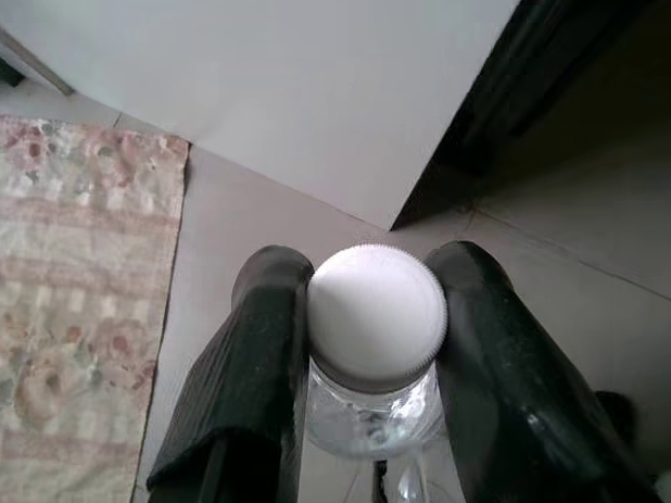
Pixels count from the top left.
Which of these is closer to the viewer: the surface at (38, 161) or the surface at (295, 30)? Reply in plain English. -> That's the surface at (295, 30).
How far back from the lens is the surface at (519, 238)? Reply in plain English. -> Estimated at 66.9 centimeters.
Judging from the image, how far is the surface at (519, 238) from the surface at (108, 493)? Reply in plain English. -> I get 71.4 centimeters.
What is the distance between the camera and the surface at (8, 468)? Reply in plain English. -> I'd say 63.9 centimeters.
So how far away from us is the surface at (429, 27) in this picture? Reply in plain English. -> The camera is 21.2 centimeters from the surface at (429, 27).
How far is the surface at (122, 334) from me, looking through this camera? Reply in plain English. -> Somewhere near 66.5 centimeters.
